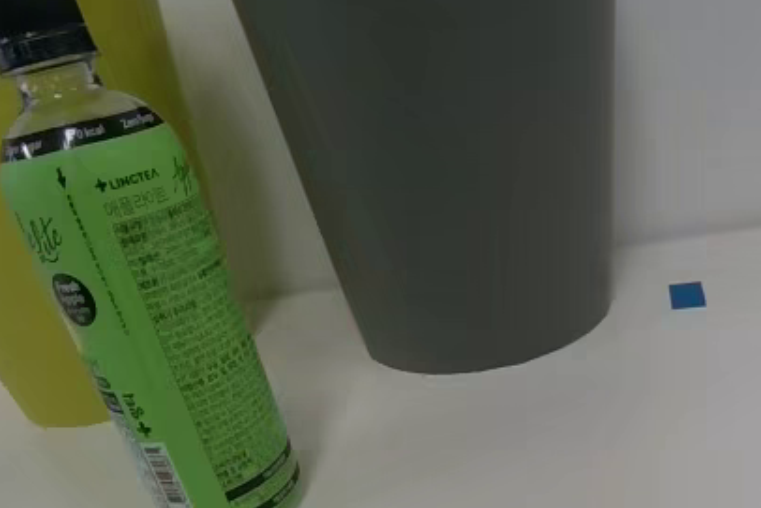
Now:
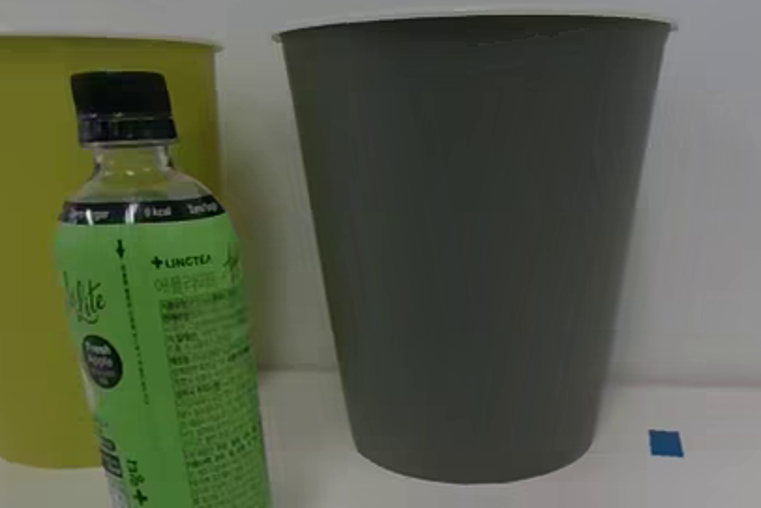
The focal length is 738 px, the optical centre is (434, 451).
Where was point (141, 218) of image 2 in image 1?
[76, 141]
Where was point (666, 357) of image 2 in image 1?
[680, 208]
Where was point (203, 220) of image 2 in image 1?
[140, 133]
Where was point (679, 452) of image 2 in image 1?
[702, 303]
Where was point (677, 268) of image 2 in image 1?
[678, 109]
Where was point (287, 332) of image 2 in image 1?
[289, 255]
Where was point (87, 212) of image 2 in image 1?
[23, 147]
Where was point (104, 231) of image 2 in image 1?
[42, 162]
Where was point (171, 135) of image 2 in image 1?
[90, 48]
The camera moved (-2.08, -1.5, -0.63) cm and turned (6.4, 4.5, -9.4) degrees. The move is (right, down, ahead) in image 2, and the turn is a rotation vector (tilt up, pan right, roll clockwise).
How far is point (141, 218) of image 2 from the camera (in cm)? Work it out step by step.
Match in image 1: (76, 141)
Lens distortion: small
With the camera's turn undone = (76, 141) rotated by (-6.4, -4.5, 9.4) degrees = (69, 166)
Parallax in x = 69 − 141 = -72 px
Pixels from centre = 69 − 434 = -365 px
Depth = (focal length × move right − pixels from centre × move ahead) ÷ parallax = (738 × (-2.08) − (-365) × (-0.63)) ÷ (-72) = (-1535.04 − 229.95) ÷ (-72) = -1764.99 ÷ (-72) = 24.5 cm
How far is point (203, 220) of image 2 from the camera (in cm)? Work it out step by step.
Match in image 1: (140, 133)
Lens distortion: small
With the camera's turn undone = (140, 133) rotated by (-6.4, -4.5, 9.4) degrees = (135, 171)
Parallax in x = 135 − 203 = -68 px
Pixels from centre = 135 − 434 = -299 px
Depth = (focal length × move right − pixels from centre × move ahead) ÷ parallax = (738 × (-2.08) − (-299) × (-0.63)) ÷ (-68) = (-1535.04 − 188.37) ÷ (-68) = -1723.41 ÷ (-68) = 25.3 cm
